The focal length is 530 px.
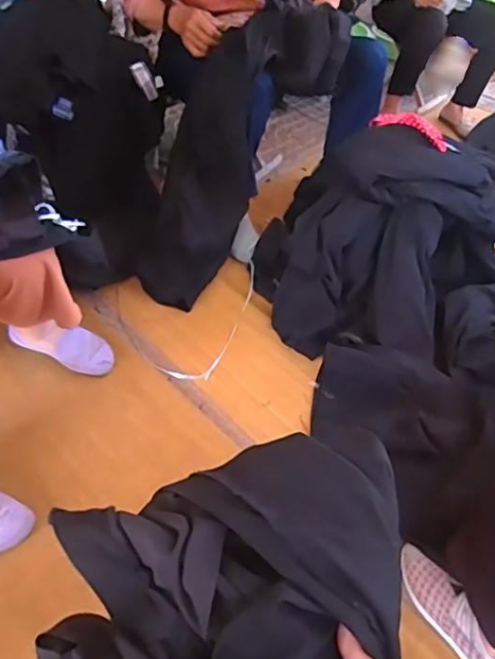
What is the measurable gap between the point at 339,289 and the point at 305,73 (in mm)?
527

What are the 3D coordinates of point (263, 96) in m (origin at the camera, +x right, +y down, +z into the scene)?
(0.036, -0.516, 1.160)

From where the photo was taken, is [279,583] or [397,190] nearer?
[279,583]

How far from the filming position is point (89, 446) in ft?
3.332

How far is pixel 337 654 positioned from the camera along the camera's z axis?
348 millimetres

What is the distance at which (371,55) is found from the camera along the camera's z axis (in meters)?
1.394

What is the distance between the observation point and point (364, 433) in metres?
0.444

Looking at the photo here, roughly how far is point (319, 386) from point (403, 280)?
29.5cm

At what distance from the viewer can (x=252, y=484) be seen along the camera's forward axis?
39.1cm

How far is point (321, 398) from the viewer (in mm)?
1140

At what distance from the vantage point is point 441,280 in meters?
1.300

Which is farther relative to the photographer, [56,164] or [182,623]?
[56,164]

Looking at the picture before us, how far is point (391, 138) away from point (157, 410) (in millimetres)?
853

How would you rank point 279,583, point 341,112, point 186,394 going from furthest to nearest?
point 341,112, point 186,394, point 279,583

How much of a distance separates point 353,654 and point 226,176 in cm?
104.0

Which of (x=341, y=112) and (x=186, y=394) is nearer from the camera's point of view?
(x=186, y=394)

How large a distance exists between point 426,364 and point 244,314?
0.421 meters

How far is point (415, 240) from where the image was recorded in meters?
1.167

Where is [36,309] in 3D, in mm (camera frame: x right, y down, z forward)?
(-350, -33, 872)

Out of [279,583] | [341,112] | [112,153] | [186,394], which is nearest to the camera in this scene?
[279,583]

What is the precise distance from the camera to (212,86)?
1138 millimetres

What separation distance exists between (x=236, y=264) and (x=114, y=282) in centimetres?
31.0

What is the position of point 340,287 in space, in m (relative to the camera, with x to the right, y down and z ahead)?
(0.202, -0.091, 1.155)
